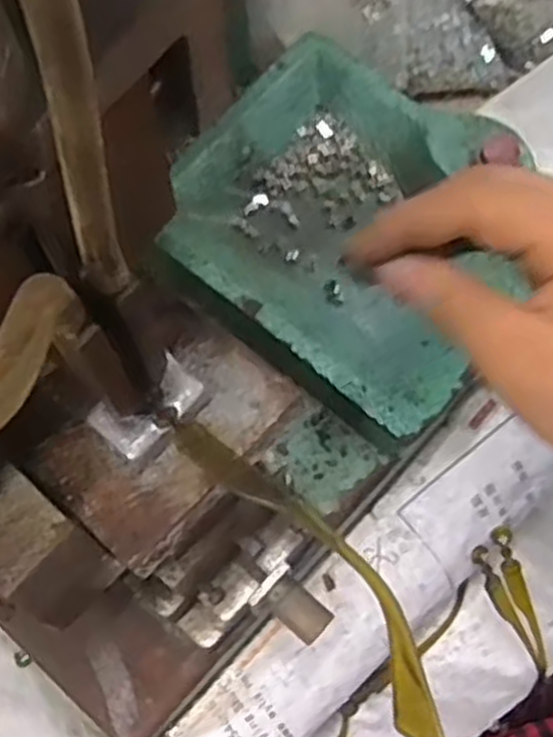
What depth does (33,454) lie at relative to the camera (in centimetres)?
26.2

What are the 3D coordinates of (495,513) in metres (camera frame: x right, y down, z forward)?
(0.125, 0.086, 0.455)

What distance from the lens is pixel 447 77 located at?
0.570 metres

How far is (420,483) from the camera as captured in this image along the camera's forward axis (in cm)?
45.5

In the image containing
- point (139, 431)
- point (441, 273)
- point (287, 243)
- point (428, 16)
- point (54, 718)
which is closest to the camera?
point (139, 431)

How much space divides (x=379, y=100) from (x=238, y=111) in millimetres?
81

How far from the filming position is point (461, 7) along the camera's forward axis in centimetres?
56.0

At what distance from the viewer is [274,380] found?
26.2cm

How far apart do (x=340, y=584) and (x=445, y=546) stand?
0.064 meters

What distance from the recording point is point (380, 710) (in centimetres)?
50.3

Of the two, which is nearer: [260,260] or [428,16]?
[260,260]

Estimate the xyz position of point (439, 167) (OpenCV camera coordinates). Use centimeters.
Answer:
(8.7, -10.5, 45.7)

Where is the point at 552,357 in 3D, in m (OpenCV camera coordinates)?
(0.087, -0.002, 0.260)

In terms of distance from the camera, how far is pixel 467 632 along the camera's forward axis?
1.747 ft

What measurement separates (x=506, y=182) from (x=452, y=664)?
375 millimetres

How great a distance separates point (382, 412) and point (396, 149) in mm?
164

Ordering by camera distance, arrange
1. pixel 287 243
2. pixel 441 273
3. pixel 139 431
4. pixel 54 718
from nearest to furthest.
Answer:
pixel 139 431 → pixel 441 273 → pixel 54 718 → pixel 287 243

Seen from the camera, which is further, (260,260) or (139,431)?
(260,260)

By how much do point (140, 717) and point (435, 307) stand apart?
23.9 cm

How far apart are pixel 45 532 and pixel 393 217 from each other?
0.506 ft

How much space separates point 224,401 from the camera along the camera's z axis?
26.1 centimetres

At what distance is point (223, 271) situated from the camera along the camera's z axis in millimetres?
426
